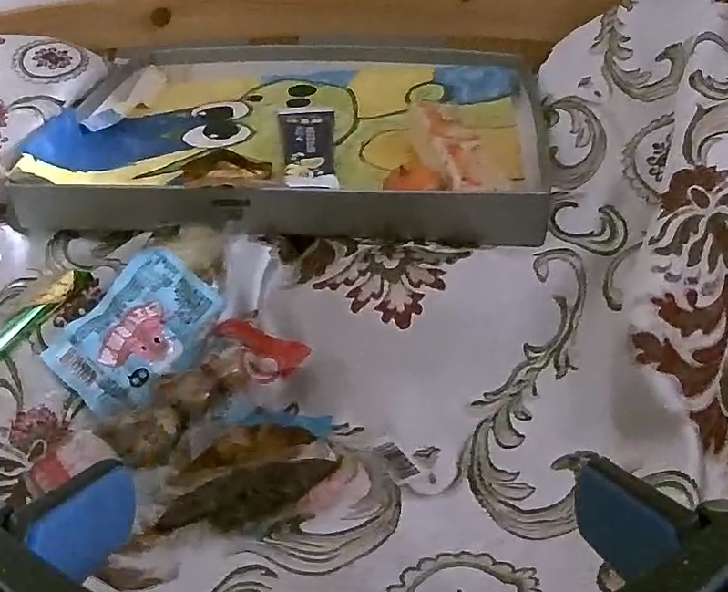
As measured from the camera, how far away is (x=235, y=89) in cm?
58.3

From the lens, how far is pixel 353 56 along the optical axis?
1.913ft

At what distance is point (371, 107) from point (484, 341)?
10.64 inches

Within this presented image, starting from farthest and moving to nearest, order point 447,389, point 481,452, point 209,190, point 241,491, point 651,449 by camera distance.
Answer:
point 209,190 → point 447,389 → point 481,452 → point 241,491 → point 651,449

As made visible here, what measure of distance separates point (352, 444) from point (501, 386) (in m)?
0.08

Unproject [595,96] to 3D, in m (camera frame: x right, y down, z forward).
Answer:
(0.168, -0.145, 0.461)

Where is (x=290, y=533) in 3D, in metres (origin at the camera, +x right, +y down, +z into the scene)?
(-0.029, 0.094, 0.258)

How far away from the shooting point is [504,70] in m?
0.56

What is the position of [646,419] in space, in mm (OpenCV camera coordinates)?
(113, 49, 254)

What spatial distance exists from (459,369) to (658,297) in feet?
0.36

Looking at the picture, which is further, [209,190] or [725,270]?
[209,190]

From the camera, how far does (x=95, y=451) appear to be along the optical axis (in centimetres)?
29.1

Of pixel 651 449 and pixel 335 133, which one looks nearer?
pixel 651 449

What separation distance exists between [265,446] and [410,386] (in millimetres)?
80

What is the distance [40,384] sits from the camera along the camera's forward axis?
0.33 m

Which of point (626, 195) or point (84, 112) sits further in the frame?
point (84, 112)

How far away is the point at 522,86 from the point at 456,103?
5.8 centimetres

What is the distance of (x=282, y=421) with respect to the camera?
1.075 ft

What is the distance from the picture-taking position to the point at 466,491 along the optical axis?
285 mm

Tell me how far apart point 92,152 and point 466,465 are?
37.1 centimetres

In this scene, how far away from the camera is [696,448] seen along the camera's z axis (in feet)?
0.73

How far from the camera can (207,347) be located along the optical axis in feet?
1.12

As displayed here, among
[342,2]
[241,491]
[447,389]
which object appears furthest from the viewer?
[342,2]
